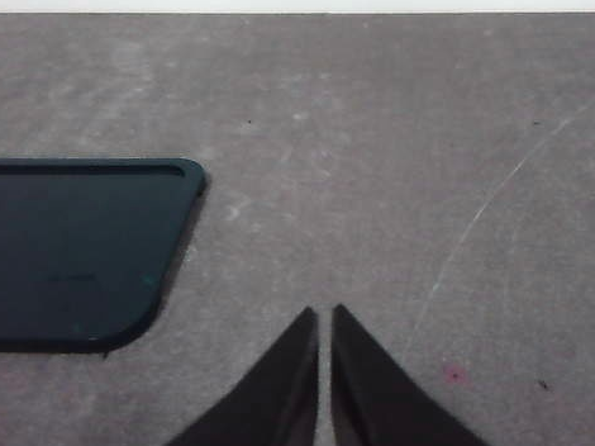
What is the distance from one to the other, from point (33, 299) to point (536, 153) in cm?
33.0

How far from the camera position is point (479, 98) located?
47.1 centimetres

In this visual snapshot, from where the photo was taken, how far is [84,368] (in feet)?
0.873

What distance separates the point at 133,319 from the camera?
28.2cm

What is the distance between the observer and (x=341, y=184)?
376 millimetres

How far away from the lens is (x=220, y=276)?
31.0 centimetres

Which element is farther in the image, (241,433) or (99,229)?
(99,229)

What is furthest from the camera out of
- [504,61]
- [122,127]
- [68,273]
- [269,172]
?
[504,61]

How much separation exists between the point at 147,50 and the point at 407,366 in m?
0.458

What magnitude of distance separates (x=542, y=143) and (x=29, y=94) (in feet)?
1.408

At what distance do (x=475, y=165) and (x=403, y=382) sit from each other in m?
0.324

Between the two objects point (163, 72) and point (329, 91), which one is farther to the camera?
point (163, 72)

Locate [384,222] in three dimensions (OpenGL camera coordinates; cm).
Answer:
(5.2, 0.0, -34.1)

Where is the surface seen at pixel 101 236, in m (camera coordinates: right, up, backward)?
(-0.113, -0.007, -0.337)

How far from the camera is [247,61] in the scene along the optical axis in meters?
0.554

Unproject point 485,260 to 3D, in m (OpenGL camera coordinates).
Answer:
(0.103, -0.020, -0.311)

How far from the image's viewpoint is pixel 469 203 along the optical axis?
35.3 cm

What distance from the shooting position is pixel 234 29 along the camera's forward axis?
2.073 feet

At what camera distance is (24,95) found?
0.506 metres

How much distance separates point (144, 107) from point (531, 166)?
0.309m

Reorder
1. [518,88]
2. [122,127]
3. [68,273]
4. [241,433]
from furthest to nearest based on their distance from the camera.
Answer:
[518,88], [122,127], [68,273], [241,433]

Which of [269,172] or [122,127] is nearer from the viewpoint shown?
[269,172]

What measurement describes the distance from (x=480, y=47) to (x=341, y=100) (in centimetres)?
18.9
